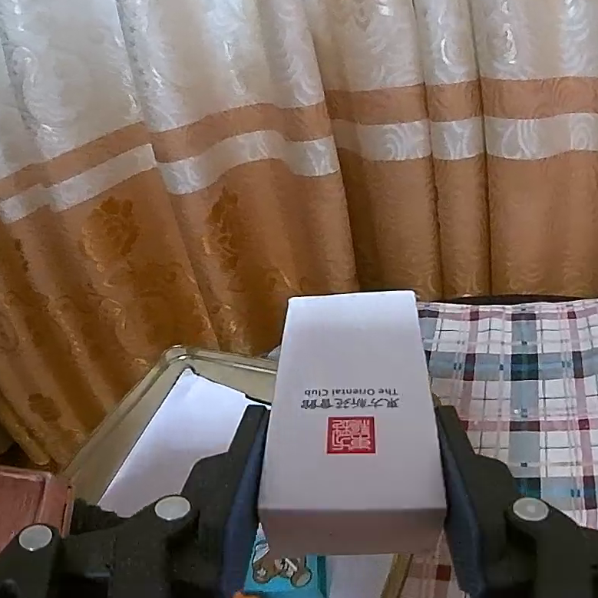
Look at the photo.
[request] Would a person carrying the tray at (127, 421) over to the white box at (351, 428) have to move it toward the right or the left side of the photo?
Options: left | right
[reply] right
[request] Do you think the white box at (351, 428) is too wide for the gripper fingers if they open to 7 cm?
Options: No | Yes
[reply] No
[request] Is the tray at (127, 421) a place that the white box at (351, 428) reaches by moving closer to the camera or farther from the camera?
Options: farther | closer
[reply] farther
